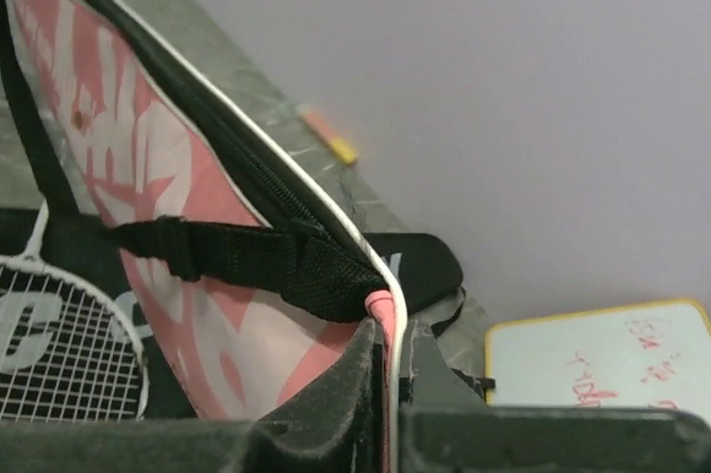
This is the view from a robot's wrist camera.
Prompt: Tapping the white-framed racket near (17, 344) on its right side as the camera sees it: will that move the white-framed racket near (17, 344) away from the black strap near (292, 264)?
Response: yes

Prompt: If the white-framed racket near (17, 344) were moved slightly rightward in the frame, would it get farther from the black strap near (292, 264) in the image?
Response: no

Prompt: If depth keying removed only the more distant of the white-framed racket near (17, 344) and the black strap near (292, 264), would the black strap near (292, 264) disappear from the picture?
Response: no

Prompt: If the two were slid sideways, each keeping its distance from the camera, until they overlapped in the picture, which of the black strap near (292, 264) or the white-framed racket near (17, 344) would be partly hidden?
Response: the white-framed racket

